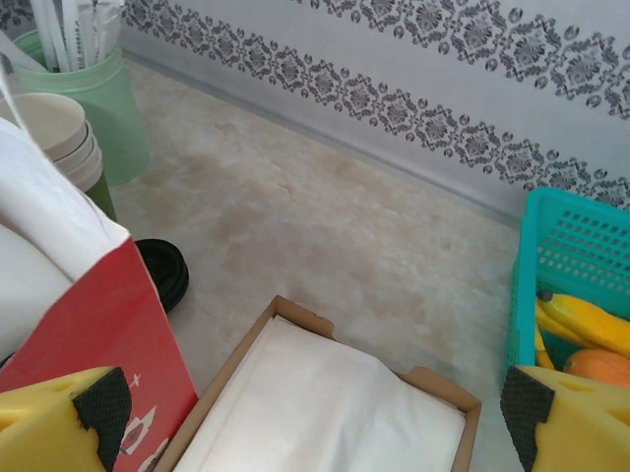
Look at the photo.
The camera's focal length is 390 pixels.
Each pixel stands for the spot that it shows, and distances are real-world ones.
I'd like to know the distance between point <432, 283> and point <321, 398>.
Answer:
~8.2 in
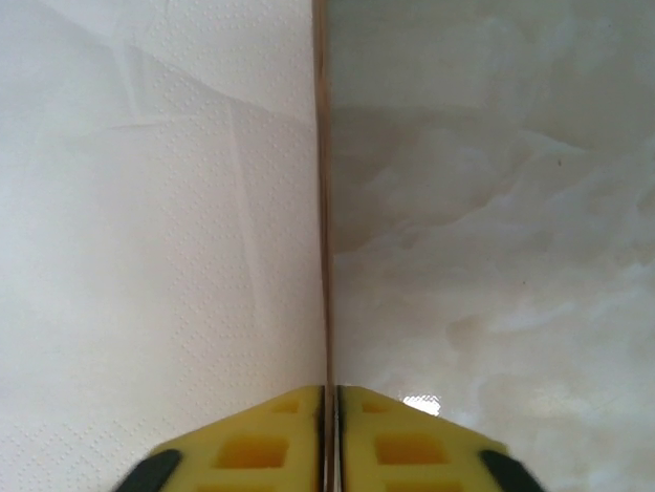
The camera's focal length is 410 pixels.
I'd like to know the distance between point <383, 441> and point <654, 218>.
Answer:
~5.0 in
